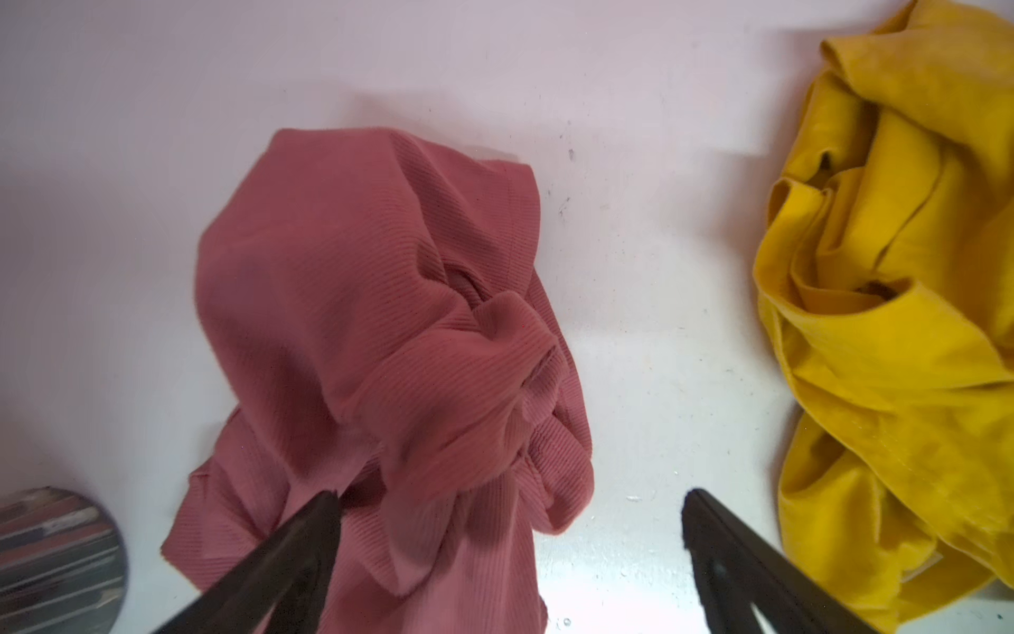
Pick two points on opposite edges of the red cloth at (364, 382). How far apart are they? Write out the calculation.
Physical size ≈ 15.3 cm
Edges: (221, 365), (584, 409)
Size in the image = sqrt((584 - 221)^2 + (409 - 365)^2) = 366 px
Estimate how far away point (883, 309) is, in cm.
12.4
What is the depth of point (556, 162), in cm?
20.2
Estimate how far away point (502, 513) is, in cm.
10.8
